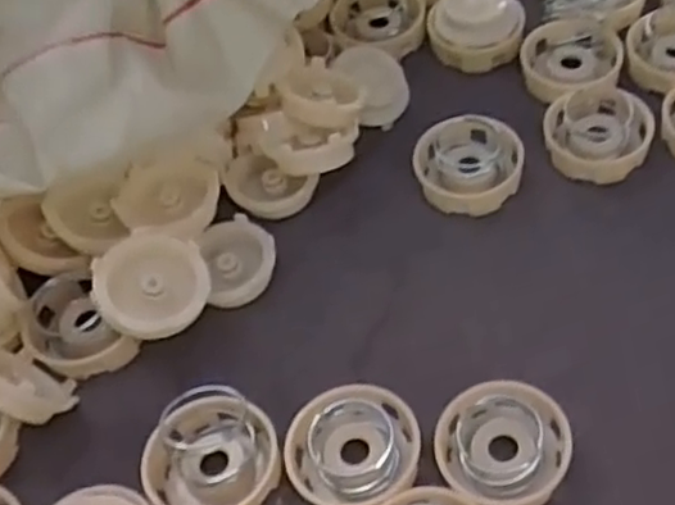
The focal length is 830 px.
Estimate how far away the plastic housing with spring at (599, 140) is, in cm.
49.9
